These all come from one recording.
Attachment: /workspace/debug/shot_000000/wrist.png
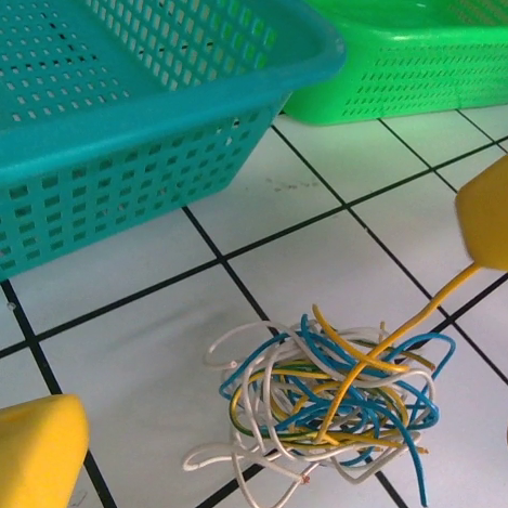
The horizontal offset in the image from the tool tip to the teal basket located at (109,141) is 56 mm to the left.
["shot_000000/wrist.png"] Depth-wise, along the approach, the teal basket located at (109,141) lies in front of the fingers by 62 mm.
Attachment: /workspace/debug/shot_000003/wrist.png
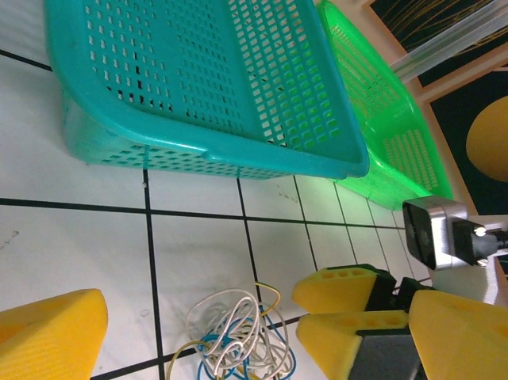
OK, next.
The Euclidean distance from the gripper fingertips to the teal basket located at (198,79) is 276 mm.
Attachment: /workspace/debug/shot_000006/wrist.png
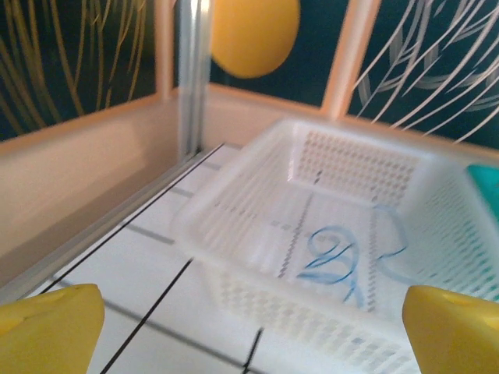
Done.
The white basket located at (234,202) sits 246 mm from the gripper's fingertips.
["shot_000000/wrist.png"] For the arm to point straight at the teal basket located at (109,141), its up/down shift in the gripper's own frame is 48 mm up.
